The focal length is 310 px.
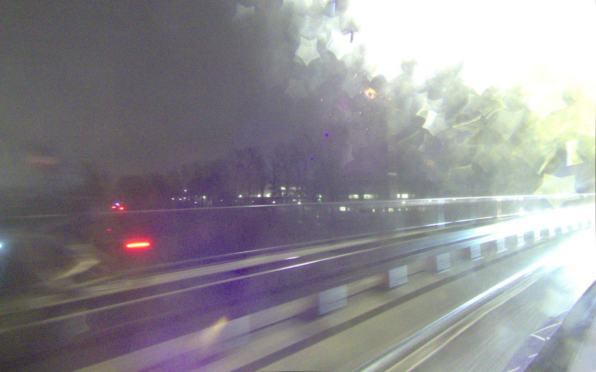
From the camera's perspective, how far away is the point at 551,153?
2743 inches

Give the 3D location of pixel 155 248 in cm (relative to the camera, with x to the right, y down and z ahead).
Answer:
(-2619, 1195, 5814)

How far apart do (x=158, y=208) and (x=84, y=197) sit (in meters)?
1.64

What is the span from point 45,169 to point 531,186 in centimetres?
8763

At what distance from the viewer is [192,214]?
504cm

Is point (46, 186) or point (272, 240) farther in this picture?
point (272, 240)

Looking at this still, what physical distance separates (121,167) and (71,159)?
478 millimetres

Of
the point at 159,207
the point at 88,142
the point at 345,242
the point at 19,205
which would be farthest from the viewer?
the point at 345,242

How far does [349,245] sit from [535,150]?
50.3 meters

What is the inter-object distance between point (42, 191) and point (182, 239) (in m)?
69.9

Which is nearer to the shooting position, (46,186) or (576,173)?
(46,186)

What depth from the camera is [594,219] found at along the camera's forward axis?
481 inches

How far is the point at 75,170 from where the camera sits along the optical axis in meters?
3.15

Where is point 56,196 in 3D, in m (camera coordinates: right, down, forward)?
(-2.31, 0.13, 3.00)

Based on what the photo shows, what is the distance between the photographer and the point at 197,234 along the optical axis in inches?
2904

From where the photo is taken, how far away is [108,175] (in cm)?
341

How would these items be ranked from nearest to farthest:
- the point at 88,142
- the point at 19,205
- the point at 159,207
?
the point at 19,205, the point at 88,142, the point at 159,207

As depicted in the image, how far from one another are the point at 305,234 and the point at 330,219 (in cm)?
6789

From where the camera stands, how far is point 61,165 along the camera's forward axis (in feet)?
10.5

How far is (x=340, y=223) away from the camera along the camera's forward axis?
739cm

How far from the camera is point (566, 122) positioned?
7982cm

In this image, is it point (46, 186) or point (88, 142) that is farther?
point (88, 142)

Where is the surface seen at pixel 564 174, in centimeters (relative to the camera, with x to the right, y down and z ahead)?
(5842, -177, 6653)
